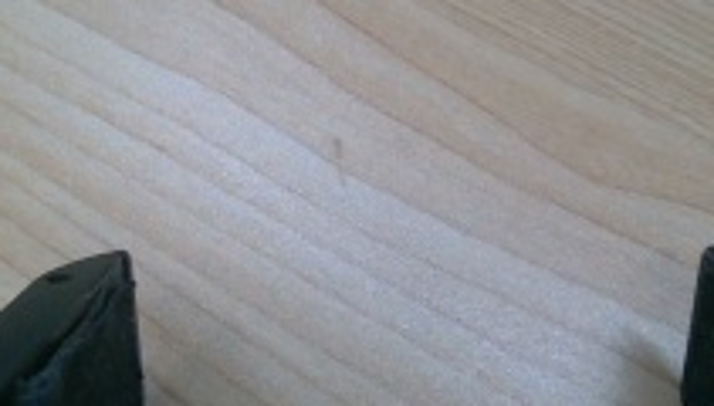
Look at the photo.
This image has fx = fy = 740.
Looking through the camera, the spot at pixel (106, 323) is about 7.7 centimetres away.
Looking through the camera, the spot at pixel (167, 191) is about 12.0 centimetres away.
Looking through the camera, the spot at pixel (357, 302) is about 10.9 centimetres away.
